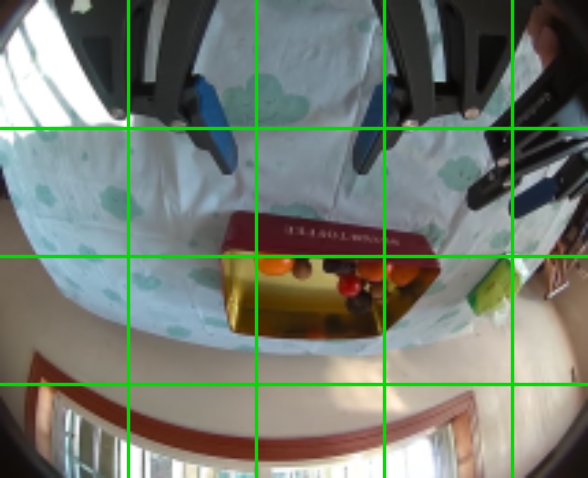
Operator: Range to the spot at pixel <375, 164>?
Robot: It's roughly 7.5 inches from the lens.
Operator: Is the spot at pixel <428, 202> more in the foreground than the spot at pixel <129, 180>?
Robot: no
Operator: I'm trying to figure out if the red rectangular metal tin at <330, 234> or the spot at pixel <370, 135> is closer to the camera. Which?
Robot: Pretty sure it's the spot at pixel <370, 135>.
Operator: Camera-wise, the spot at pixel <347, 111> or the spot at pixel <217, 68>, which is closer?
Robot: Looks like the spot at pixel <217, 68>.
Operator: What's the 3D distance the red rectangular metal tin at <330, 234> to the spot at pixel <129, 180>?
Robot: Around 8.5 inches, point to point.
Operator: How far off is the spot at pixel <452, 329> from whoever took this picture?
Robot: The depth is 19.1 inches.
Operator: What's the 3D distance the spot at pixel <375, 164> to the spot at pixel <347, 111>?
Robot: Close to 2.2 inches.
